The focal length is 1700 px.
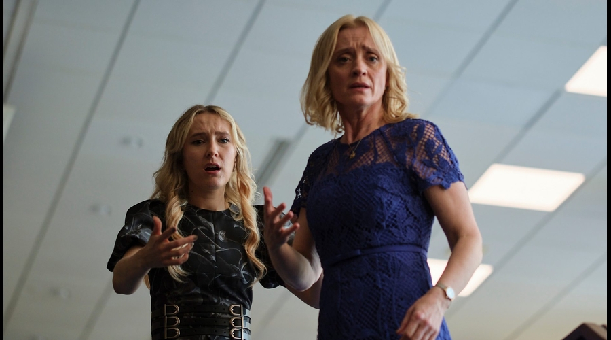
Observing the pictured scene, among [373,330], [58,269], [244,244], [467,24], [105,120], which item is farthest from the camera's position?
[58,269]

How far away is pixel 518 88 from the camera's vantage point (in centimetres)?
1146

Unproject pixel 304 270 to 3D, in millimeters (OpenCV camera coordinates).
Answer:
(-3, 260, 4407)

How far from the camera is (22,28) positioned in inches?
411

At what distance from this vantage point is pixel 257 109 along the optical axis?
1200cm

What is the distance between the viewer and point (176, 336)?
15.4 feet

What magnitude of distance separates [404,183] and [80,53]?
7.08 m

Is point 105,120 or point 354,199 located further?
point 105,120

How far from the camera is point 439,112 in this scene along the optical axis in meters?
12.0

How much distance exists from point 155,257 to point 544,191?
10.4 metres

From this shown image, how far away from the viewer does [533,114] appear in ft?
39.7

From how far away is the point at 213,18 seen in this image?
1018 centimetres

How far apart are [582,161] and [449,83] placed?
2511 millimetres

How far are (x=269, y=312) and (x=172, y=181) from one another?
1349 centimetres

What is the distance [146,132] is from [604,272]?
23.3 ft

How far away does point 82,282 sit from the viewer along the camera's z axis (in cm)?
1768

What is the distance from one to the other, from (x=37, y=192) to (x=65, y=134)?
5.95ft

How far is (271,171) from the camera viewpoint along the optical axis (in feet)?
45.6

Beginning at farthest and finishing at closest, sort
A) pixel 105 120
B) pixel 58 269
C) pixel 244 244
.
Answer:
pixel 58 269 → pixel 105 120 → pixel 244 244

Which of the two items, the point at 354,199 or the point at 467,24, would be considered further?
the point at 467,24

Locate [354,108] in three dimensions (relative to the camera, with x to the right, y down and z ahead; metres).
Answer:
(0.13, -0.16, 4.36)

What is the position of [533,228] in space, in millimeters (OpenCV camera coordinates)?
(2130, 547, 15822)

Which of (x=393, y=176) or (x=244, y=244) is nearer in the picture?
(x=393, y=176)
